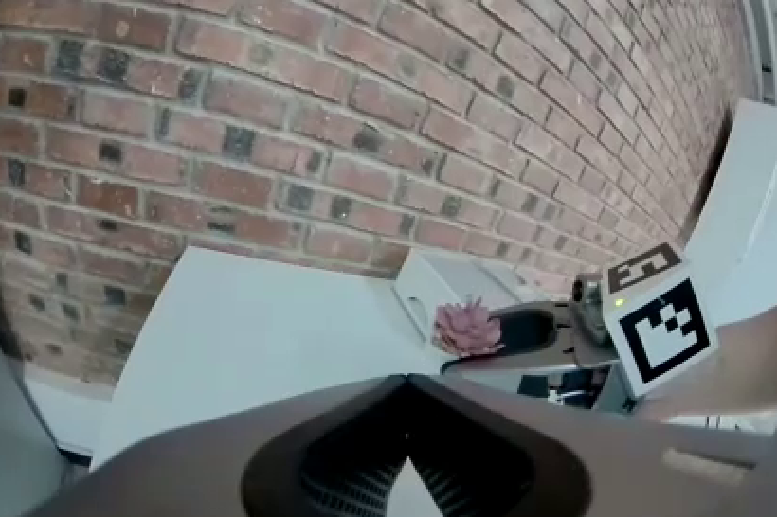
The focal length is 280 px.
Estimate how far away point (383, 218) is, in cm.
47.7
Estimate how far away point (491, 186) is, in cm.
53.5
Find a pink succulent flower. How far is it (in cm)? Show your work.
Location: (463, 332)
Endpoints: (435, 332), (499, 325)
Apparent span = sqrt((499 - 435)^2 + (332 - 325)^2) = 64 px
Actual span: about 5.2 cm
Depth = focal length * actual span / apparent span = 280 * 5.2 / 64 = 22.8 cm
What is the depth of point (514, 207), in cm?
58.1
